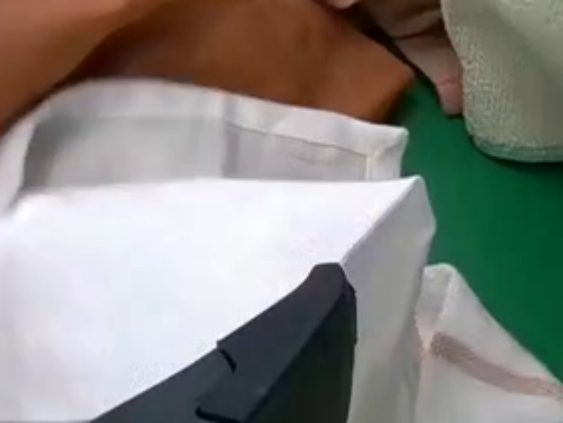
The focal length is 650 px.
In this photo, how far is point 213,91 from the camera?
0.238 meters

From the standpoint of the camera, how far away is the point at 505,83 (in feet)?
0.766

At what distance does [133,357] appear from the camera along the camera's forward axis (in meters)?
0.151

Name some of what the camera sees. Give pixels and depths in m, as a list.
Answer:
- white towel [139,279]: 0.163 m

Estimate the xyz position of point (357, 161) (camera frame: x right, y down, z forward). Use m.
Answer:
(0.028, -0.018, 0.236)

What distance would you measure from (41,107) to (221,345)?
16.7 cm

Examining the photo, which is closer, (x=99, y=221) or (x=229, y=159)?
(x=99, y=221)

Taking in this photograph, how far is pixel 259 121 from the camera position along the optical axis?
237mm

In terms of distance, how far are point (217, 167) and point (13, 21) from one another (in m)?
0.074

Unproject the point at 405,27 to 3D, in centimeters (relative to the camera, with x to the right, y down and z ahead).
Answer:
(5.6, -8.4, 28.8)

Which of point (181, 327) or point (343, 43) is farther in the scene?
point (343, 43)

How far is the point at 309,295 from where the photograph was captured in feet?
0.307

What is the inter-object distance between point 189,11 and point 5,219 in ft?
0.314

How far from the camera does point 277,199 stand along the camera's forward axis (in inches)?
6.46

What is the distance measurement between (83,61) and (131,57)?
0.015 metres

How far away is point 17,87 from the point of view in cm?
21.7

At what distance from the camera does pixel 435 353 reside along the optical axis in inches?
7.08
